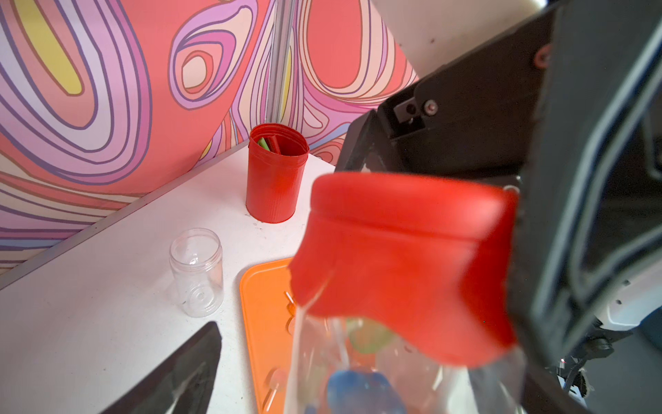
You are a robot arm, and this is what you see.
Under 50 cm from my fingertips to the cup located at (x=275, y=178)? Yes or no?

yes

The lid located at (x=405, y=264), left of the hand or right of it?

right

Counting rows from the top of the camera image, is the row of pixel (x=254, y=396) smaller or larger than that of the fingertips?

larger

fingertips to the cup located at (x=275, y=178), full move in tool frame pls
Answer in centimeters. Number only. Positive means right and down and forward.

(-9.8, 5.9, 31.6)

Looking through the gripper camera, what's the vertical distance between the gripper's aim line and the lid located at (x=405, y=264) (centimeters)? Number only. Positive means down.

-5.7

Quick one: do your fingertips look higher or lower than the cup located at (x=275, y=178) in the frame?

lower

